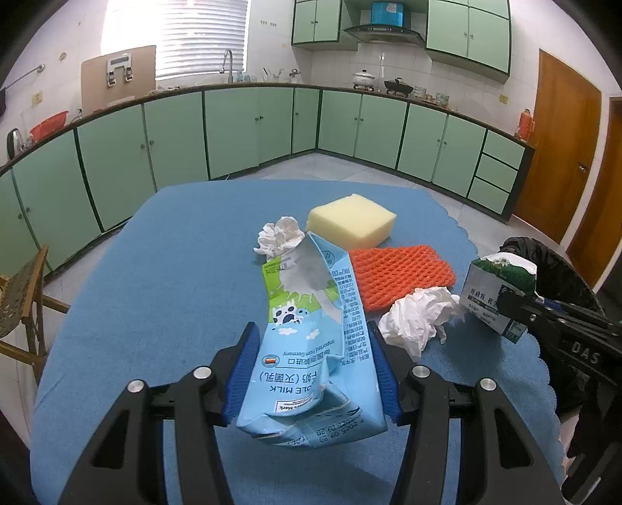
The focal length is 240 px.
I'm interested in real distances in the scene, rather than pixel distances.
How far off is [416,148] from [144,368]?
2267 mm

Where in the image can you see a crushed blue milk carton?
(311,342)

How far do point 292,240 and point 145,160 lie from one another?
1429mm

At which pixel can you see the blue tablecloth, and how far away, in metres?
[175, 272], 0.237 metres

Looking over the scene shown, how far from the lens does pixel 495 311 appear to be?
14.2 cm

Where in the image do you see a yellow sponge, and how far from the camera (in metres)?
(351, 220), 0.274 metres

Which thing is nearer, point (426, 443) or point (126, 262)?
point (426, 443)

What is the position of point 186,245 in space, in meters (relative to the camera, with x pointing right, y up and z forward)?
(-0.161, 0.023, 0.275)

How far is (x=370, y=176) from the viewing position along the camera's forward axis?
196.4 centimetres

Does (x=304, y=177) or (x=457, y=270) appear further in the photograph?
(x=304, y=177)

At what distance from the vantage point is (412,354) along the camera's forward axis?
0.16m

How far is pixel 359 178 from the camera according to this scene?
1.90 metres

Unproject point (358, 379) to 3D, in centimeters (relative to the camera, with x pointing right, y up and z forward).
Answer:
(1.8, -4.5, 8.3)

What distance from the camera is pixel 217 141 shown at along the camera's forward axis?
4.741ft

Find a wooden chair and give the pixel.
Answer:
(23, 303)

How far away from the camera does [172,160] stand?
48.93 inches

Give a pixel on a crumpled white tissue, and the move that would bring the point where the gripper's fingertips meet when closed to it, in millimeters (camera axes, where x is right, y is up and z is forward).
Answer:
(417, 317), offset (83, -6, 38)

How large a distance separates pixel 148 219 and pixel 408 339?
1.299 ft

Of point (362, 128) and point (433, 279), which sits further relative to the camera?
point (362, 128)

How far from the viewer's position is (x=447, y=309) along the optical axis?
0.18 m

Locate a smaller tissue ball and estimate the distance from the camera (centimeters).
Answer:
(280, 235), 23.7 centimeters

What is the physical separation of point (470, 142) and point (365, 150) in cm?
103.4

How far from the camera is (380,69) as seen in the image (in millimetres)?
1893
